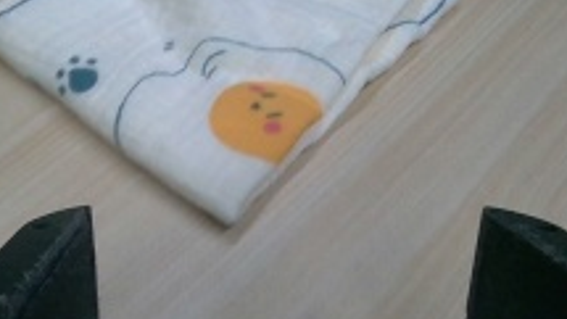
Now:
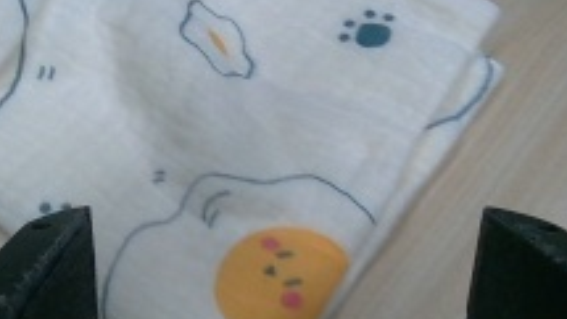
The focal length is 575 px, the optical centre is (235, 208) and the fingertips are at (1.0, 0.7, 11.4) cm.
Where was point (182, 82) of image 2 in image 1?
out of view
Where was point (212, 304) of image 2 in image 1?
[206, 125]
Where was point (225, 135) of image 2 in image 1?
[223, 11]
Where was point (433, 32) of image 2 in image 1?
out of view
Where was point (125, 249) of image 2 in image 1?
[138, 85]
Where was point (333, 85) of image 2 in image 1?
out of view
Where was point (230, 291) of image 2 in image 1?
[222, 117]
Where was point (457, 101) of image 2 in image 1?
[418, 12]
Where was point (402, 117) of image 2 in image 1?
[370, 14]
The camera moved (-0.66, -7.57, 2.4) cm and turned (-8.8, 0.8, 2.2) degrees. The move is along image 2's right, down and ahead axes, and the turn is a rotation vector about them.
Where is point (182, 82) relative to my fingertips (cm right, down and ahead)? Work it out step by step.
Same point in image 1: out of view, so can't triangulate
Depth by eye ≈ 16.9 cm
Right of the camera = (x − centre x) × depth / focal length = (182 − 235) × 16.9 / 575 = -1.6 cm
Down from the camera = (y − centre y) × depth / focal length = (82 − 208) × 16.9 / 575 = -3.7 cm
Offset = (right, down, depth) − fingertips = (-1.6, -3.7, 16.9) − (1.0, 0.7, 11.4) = (-2.6, -4.4, 5.5) cm
Between the fingers? no
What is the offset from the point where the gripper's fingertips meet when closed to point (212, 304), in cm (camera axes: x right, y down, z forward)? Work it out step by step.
Same point in image 1: (206, 125)
Lens distortion: small
Corrected for the turn = (206, 125) rotated by (8.8, -0.8, -2.2) degrees = (192, 33)
Parallax in y = 33 − 304 = -271 px
Pixels from centre = 33 − 208 = -175 px
Depth = (focal length × move down − pixels from centre × move ahead) / parallax = (575 × (-7.57) − (-175) × 2.4) / (-271) = (-4352.75 − (-420)) / (-271) = -3932.75 / (-271) = 14.5 cm
Right of the camera = (x − centre x) × depth / focal length = (212 − 235) × 14.5 / 575 = -0.6 cm
Down from the camera = (y − centre y) × depth / focal length = (304 − 208) × 14.5 / 575 = 2.4 cm
Offset = (right, down, depth) − fingertips = (-0.6, 2.4, 14.5) − (1.0, 0.7, 11.4) = (-1.6, 1.7, 3.1) cm
Between the fingers? no
